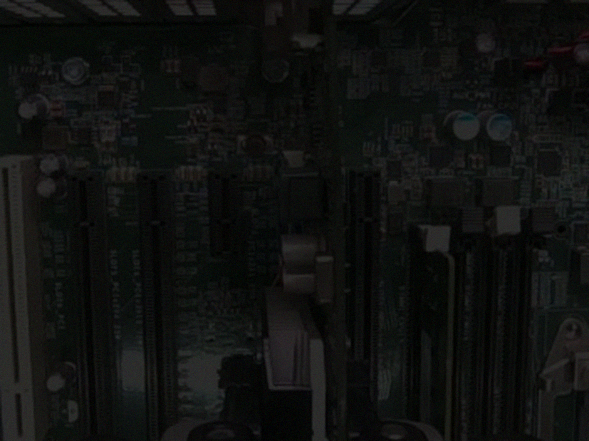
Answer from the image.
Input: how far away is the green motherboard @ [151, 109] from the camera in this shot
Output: 19.3 cm
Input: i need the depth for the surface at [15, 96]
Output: 18.9 cm
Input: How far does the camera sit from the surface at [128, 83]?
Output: 19.1 cm
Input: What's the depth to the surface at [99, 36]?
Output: 18.8 cm
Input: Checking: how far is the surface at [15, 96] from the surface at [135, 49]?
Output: 3.8 cm
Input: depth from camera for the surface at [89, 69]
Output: 19.0 cm
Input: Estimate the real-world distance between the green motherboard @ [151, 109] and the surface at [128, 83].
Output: 1.0 cm
